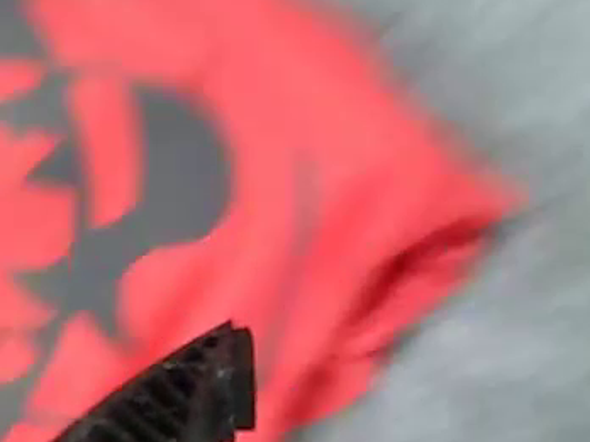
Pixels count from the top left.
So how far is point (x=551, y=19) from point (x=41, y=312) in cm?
14.1cm
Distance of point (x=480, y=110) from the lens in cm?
18.3cm
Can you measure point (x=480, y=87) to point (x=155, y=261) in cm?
8.9cm
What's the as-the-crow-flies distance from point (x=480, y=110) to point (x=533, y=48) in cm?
1.8cm
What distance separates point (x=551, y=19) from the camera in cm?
17.9cm
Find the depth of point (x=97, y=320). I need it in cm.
19.2cm
